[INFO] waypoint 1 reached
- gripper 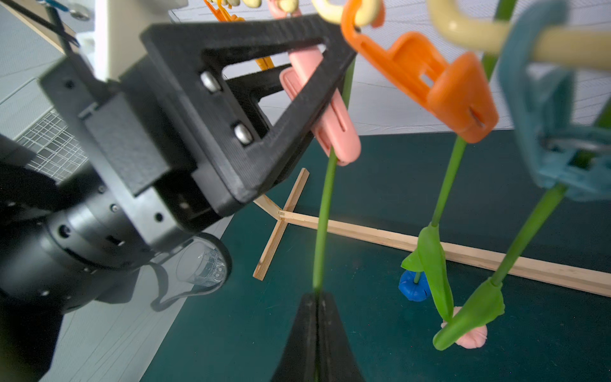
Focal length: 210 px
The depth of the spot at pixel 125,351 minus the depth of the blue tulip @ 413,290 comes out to 0.185 m.
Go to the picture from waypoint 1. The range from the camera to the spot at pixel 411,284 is 0.330 m.
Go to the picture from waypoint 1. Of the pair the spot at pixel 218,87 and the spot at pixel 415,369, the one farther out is the spot at pixel 415,369.
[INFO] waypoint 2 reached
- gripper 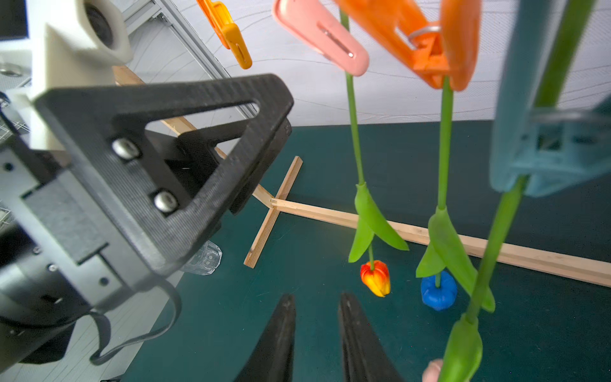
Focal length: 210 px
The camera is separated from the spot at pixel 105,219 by 0.069 m.
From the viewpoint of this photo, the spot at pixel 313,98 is 0.567 m away.
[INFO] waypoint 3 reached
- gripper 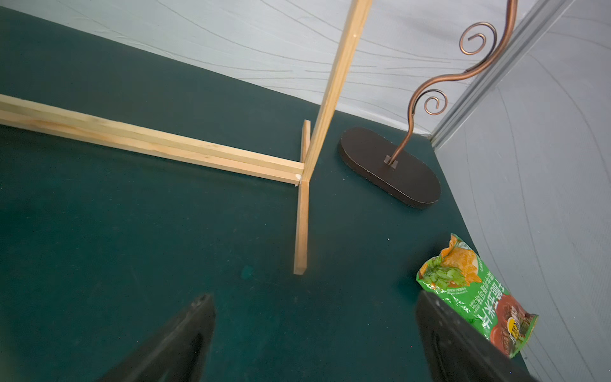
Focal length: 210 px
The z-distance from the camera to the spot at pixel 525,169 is 0.385 m.
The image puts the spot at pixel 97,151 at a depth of 0.300 m.
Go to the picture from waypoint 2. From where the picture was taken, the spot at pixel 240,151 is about 0.084 m away.
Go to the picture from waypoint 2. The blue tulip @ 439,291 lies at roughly 0.286 m from the camera.
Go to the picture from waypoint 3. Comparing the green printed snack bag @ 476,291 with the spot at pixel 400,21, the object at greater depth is the spot at pixel 400,21.
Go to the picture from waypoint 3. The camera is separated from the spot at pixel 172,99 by 0.402 m.
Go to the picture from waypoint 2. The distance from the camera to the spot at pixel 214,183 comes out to 0.082 m.
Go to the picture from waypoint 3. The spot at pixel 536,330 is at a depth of 0.316 m.
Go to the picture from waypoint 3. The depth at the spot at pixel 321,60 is 0.473 m.
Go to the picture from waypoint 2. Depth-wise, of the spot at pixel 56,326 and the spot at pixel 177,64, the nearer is the spot at pixel 56,326.
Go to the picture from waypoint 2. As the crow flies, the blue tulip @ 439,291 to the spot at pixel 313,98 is 0.476 m.
